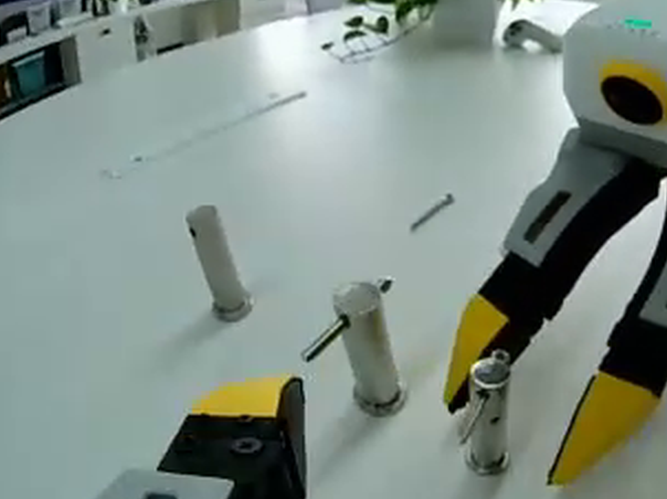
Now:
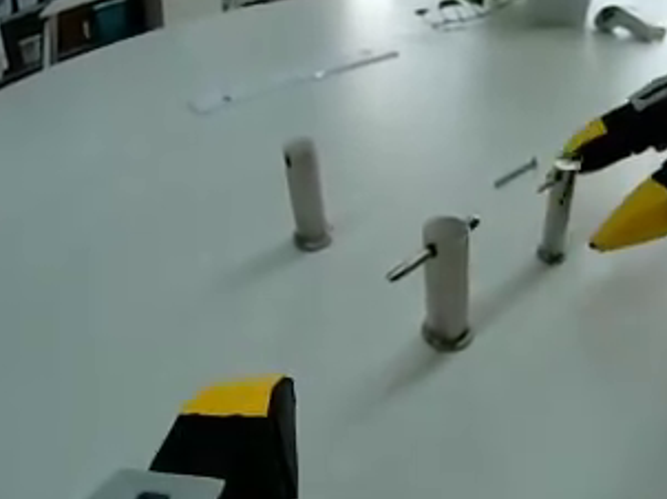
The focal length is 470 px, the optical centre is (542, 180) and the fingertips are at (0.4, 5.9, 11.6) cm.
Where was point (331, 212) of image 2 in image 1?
[247, 278]
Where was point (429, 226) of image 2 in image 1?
[339, 296]
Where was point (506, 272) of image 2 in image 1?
[433, 323]
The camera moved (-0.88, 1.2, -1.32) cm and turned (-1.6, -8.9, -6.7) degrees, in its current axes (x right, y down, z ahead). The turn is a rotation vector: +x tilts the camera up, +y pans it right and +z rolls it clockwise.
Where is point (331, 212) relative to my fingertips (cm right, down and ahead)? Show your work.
Same point in image 1: (247, 278)
Lens distortion: too large to triangulate
Depth by eye ≈ 29.1 cm
Right of the camera ≈ -14.1 cm
Down from the camera ≈ 2.1 cm
From the fingertips = (right, down, depth) − fingertips = (-14.1, 2.1, 29.1) − (0.4, 5.9, 11.6) = (-14.5, -3.8, 17.5) cm
Between the fingers? no
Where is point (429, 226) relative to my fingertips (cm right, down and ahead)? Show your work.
Same point in image 1: (339, 296)
Lens distortion: too large to triangulate
Depth by eye ≈ 18.8 cm
Right of the camera = (x − centre x) × depth ÷ focal length = (429 − 542) × 18.8 ÷ 470 = -4.5 cm
Down from the camera = (y − centre y) × depth ÷ focal length = (226 − 180) × 18.8 ÷ 470 = 1.8 cm
From the fingertips = (right, down, depth) − fingertips = (-4.5, 1.8, 18.8) − (0.4, 5.9, 11.6) = (-4.9, -4.1, 7.2) cm
Between the fingers? no
